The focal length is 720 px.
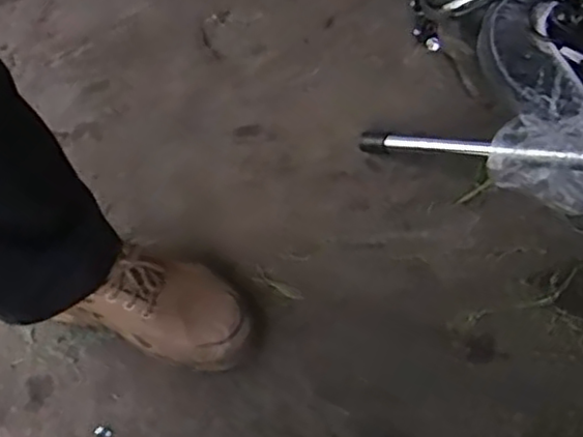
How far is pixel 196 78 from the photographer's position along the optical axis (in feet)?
3.129

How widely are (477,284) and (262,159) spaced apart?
0.286 m

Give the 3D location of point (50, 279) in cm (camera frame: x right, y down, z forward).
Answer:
(-20.4, 5.1, 61.9)

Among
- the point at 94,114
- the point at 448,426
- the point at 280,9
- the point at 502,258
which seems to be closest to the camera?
the point at 448,426

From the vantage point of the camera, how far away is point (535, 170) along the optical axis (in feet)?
2.194

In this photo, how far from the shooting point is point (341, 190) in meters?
0.794

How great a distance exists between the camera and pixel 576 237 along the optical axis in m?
0.723

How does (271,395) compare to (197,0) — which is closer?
(271,395)

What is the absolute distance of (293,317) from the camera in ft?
2.312

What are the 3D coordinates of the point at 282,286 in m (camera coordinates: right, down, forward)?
(-0.009, 0.068, 0.724)

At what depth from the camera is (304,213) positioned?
0.781 m

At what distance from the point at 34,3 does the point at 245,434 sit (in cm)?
72.4

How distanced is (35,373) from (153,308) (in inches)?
5.75

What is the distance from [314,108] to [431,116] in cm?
14.5

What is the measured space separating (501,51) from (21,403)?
559 millimetres

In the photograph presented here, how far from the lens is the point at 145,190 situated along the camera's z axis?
2.764 feet

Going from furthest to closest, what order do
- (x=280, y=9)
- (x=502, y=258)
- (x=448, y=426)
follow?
1. (x=280, y=9)
2. (x=502, y=258)
3. (x=448, y=426)

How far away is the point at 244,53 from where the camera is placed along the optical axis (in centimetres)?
95.7

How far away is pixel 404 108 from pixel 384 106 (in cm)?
2.4

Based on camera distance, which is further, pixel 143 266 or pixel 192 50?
pixel 192 50

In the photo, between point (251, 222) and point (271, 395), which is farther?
point (251, 222)

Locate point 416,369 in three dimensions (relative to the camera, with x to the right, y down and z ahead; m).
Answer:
(0.115, 0.138, 0.664)

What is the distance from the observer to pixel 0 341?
0.723 meters
